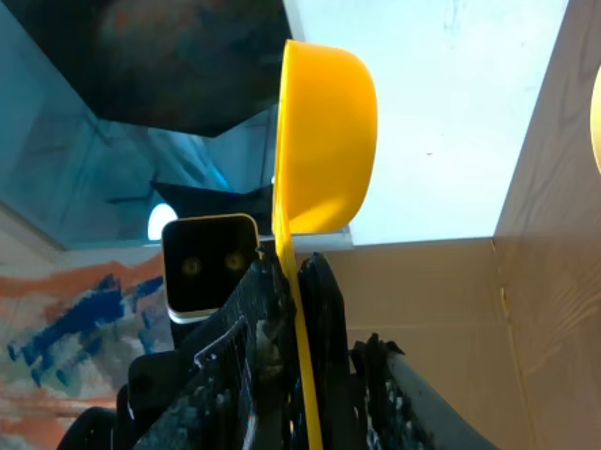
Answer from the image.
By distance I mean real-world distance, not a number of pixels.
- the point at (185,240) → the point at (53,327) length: 123.5 cm.
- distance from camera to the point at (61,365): 114.2 cm.
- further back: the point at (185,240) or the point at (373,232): The point at (373,232).
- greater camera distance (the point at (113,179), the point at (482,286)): The point at (113,179).
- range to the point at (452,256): 111.3 cm.
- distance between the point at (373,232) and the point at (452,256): 20.4 cm.
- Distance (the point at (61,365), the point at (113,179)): 59.6 cm.
